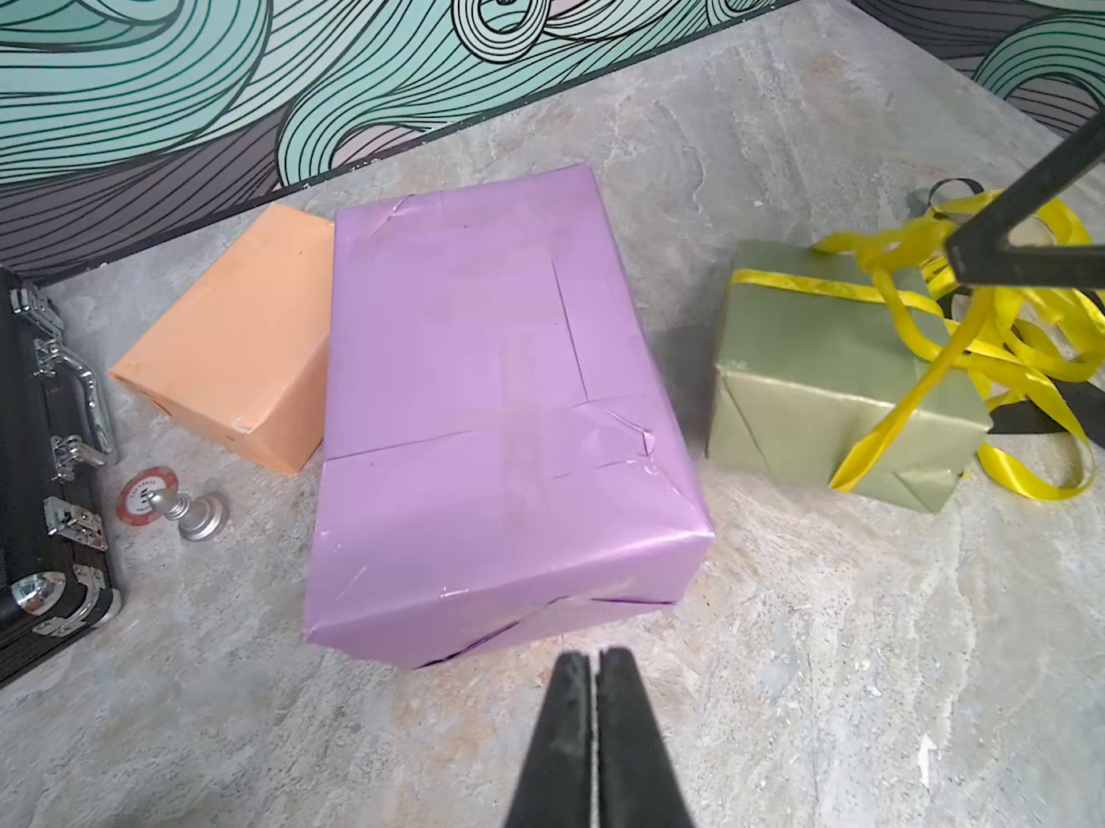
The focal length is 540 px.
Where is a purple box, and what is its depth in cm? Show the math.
Location: (513, 519)
Endpoints: (324, 449), (662, 384)
Apparent size = sqrt((662 - 324)^2 + (449 - 384)^2) = 344 px
Actual size ≈ 16.2 cm
Distance = focal length * actual size / apparent size = 540 * 16.2 / 344 = 25.4 cm
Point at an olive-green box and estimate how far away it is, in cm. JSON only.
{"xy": [818, 369], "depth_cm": 28.5}
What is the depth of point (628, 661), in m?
0.086
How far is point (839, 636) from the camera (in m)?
0.323
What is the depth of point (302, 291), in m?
0.391
